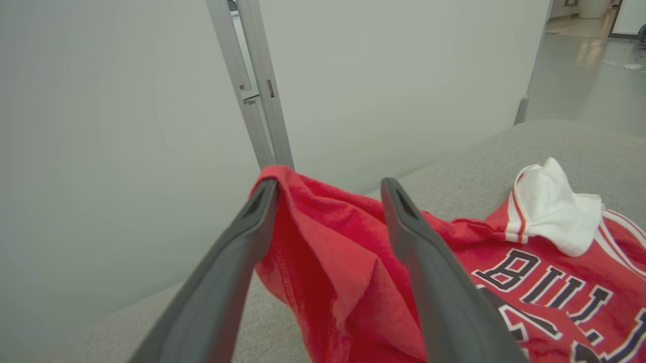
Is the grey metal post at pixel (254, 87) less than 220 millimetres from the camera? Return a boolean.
False

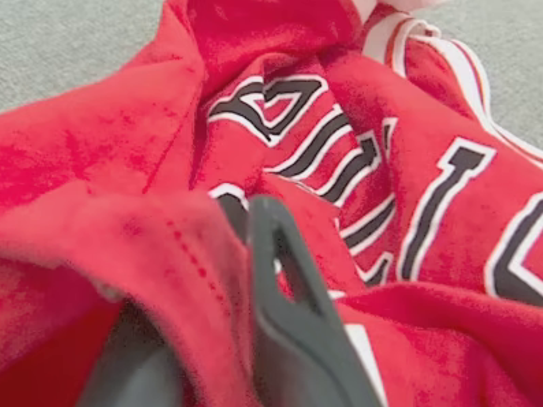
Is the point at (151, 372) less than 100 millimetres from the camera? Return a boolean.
True

